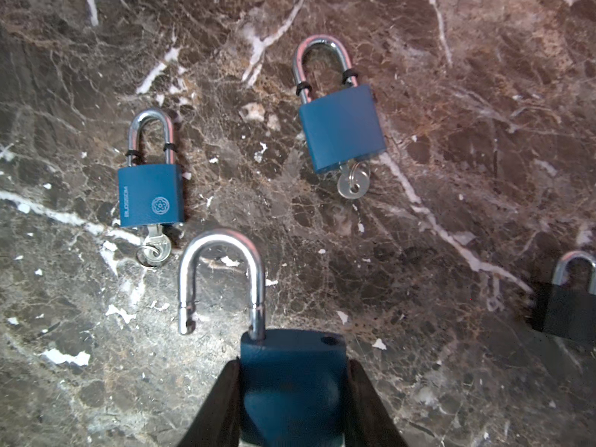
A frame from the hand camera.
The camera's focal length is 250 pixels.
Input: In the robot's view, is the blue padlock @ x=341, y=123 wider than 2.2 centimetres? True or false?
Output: True
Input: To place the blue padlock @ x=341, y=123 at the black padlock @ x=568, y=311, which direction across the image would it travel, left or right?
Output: Right
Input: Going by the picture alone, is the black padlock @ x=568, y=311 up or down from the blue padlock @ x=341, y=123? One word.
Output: Down
